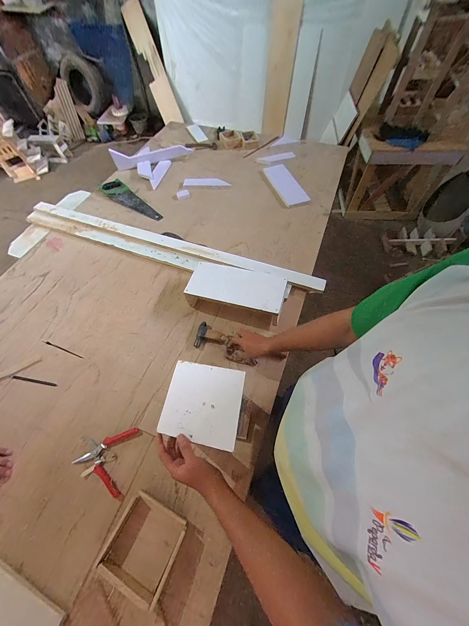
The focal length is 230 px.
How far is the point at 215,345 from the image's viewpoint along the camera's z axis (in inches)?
31.04

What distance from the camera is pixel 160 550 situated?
0.532m

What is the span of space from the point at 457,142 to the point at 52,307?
274.6 centimetres

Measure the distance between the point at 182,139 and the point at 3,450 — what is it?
68.48 inches

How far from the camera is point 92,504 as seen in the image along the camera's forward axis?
1.901 feet

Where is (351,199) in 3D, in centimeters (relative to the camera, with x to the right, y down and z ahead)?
(107.4, -104.9, 216.8)

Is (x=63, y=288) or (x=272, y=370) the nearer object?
(x=272, y=370)

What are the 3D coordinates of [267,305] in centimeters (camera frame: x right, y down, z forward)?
(10.4, -2.5, 74.7)

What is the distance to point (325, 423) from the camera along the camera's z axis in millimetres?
349

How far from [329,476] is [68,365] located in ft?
2.712

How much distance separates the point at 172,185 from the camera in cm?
125.9

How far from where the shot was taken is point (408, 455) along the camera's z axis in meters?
0.205

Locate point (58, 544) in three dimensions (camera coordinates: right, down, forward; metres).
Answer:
(-0.416, 0.545, 0.546)

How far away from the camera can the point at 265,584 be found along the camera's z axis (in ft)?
1.067

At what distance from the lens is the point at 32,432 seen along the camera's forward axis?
665 millimetres

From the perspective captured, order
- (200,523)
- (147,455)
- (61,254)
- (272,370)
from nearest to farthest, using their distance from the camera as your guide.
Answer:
(200,523) < (147,455) < (272,370) < (61,254)

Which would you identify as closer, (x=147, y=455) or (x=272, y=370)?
(x=147, y=455)

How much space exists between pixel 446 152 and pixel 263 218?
1781mm

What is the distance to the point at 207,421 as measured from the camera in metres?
0.475

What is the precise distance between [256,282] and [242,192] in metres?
0.599

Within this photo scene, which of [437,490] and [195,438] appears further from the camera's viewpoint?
[195,438]

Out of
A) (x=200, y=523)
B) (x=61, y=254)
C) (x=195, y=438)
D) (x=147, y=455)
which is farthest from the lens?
(x=61, y=254)

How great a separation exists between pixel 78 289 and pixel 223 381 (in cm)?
75.7
